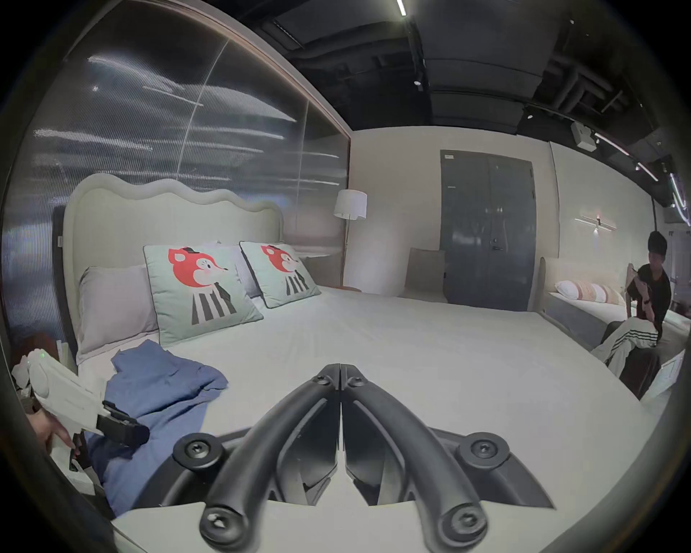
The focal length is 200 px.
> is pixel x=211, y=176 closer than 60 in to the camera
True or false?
True
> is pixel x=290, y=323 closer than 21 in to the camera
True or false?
False
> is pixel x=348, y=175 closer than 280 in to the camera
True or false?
True
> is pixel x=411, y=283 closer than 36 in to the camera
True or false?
False
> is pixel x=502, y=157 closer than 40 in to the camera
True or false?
False
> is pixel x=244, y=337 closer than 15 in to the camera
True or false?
False
